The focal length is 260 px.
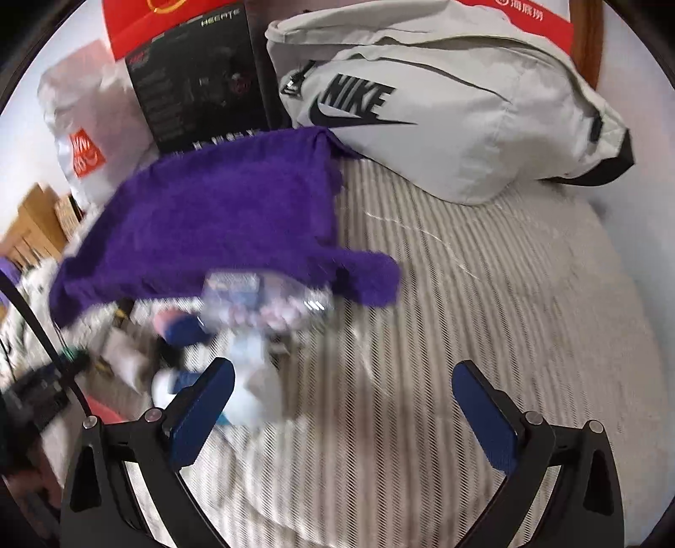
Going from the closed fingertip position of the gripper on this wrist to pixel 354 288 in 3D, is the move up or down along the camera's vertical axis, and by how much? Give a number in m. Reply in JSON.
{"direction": "up", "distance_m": 0.036}

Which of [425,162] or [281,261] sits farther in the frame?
[425,162]

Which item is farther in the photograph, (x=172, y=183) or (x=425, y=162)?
(x=172, y=183)

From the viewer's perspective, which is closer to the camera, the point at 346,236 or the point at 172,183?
the point at 346,236

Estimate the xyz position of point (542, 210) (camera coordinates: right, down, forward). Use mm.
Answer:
(230, -88, 224)

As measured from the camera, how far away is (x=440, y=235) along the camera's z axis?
0.206 meters

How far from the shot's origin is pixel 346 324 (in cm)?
16.7

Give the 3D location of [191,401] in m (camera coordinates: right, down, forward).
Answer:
(-0.051, 0.039, 0.071)

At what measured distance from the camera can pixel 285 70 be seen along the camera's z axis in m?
0.254

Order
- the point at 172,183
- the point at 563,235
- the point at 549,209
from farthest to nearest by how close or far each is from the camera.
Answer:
the point at 172,183, the point at 549,209, the point at 563,235

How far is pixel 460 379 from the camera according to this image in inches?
3.82

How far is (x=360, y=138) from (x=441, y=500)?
0.306 meters

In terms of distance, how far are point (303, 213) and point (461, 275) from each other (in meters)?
0.142

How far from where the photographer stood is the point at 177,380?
117mm

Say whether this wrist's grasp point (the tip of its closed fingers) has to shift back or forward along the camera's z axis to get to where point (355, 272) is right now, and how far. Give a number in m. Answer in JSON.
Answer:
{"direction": "forward", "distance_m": 0.023}

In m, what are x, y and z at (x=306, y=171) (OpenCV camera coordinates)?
(-0.038, -0.121, 0.252)

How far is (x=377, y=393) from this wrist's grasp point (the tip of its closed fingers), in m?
0.034

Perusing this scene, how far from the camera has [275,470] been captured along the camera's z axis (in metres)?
0.117

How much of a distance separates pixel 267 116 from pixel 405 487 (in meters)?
0.434

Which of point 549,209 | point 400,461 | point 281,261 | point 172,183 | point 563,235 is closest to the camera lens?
point 400,461

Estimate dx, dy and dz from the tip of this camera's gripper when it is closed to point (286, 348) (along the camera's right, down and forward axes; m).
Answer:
(-0.037, 0.003, 0.031)

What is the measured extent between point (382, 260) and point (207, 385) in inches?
4.51

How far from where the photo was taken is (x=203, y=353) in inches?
6.32

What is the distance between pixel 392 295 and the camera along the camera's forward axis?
0.159 m

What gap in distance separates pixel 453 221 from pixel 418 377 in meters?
0.146

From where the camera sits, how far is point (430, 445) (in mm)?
121

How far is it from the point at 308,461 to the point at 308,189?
0.750ft
